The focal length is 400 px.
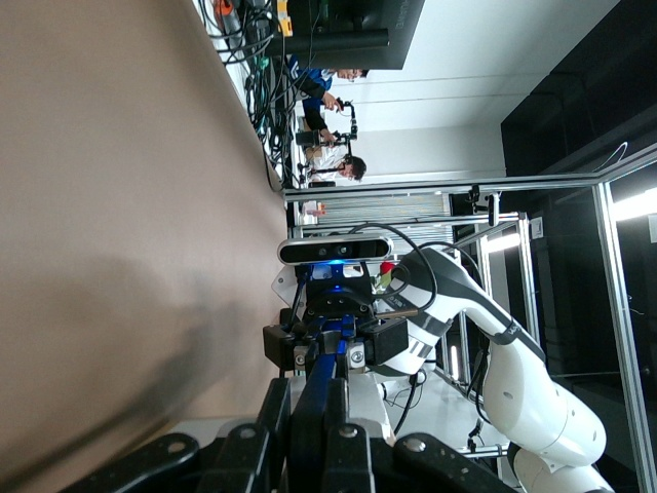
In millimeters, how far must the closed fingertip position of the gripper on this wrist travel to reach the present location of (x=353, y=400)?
104

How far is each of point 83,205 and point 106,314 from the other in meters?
0.082

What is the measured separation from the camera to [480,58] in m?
3.735

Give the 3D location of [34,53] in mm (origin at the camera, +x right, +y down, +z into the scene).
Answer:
(-179, -118, 237)

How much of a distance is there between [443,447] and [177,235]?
1.301 feet

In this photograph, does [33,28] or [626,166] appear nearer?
[33,28]

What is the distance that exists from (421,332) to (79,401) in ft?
1.304

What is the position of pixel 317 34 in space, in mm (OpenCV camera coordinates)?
(-34, -509, 928)

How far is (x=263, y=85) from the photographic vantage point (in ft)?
3.031

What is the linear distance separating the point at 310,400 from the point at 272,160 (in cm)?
111.5

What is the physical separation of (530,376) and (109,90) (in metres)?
0.651

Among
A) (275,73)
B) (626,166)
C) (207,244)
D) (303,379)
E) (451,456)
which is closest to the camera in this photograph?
(451,456)

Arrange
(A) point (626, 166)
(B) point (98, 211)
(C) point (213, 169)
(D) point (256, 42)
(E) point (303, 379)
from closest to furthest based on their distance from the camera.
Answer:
(E) point (303, 379) → (B) point (98, 211) → (C) point (213, 169) → (D) point (256, 42) → (A) point (626, 166)

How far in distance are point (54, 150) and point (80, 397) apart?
0.532 ft

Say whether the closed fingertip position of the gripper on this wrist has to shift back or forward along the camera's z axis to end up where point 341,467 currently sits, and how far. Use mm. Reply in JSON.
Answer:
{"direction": "back", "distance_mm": 68}

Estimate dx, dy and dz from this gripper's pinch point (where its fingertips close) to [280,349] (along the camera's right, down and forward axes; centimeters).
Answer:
(-3.3, 2.1, 17.4)

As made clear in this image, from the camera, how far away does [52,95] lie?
0.251 metres

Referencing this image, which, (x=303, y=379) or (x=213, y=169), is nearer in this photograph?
(x=303, y=379)

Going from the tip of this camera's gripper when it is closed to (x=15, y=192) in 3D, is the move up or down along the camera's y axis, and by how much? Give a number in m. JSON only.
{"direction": "up", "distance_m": 0.095}

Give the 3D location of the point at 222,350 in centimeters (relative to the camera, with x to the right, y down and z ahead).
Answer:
(-16.0, 14.5, 58.1)

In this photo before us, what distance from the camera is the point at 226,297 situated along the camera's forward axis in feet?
2.045

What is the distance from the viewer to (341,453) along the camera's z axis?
106mm

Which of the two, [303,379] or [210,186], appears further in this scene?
[210,186]

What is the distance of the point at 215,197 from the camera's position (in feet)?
1.940

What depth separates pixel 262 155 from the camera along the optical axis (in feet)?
3.386

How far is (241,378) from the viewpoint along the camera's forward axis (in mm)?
685

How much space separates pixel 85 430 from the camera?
0.868ft
